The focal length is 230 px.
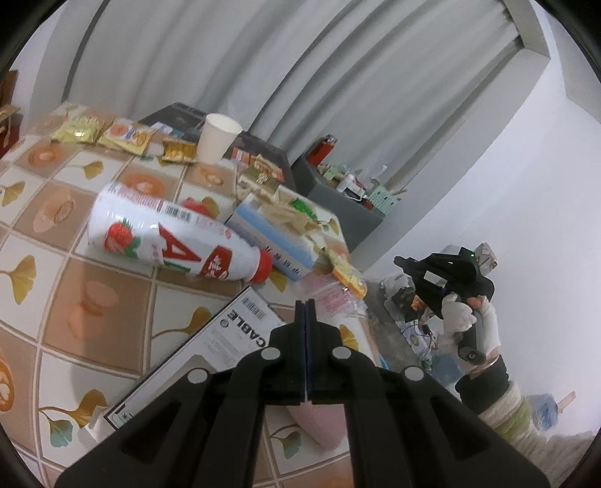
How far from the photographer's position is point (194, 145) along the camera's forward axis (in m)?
0.398

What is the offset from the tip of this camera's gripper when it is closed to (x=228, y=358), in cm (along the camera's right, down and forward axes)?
(-6.0, 5.5, 4.2)

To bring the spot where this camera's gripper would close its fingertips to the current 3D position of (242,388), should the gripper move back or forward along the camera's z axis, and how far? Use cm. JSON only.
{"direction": "back", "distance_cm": 7.0}

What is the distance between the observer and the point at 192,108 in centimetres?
71.9

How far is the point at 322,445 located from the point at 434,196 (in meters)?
1.400

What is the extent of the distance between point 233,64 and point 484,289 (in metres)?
1.111

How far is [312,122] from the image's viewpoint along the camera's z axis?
39.73 inches

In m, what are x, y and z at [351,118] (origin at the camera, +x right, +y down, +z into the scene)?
(0.275, -0.725, 1.078)

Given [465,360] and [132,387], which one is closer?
[132,387]

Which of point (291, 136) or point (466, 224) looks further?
point (466, 224)

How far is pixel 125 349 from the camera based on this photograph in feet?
0.452

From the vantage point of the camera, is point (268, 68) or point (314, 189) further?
point (314, 189)

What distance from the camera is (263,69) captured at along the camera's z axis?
707 mm

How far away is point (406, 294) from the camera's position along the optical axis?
1347mm

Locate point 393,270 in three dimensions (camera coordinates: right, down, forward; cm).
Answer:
(68.5, 13.3, 159.0)

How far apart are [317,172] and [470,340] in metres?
1.026

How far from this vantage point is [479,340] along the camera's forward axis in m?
0.224

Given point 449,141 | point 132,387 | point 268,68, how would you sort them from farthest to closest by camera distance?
point 449,141, point 268,68, point 132,387

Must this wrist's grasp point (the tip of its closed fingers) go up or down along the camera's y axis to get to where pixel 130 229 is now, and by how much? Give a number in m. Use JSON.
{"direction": "up", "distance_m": 0.055}

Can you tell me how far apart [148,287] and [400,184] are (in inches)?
61.01

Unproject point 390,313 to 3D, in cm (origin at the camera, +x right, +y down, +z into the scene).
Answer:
(60.7, 41.6, 143.1)

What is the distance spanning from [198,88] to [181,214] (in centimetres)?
88.7

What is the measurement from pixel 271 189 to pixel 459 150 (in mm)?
1337

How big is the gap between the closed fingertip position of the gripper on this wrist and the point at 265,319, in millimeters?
103

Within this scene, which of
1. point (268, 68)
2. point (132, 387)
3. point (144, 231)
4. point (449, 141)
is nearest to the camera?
point (132, 387)

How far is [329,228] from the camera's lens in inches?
21.23

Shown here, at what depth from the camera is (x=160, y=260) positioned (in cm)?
18.5
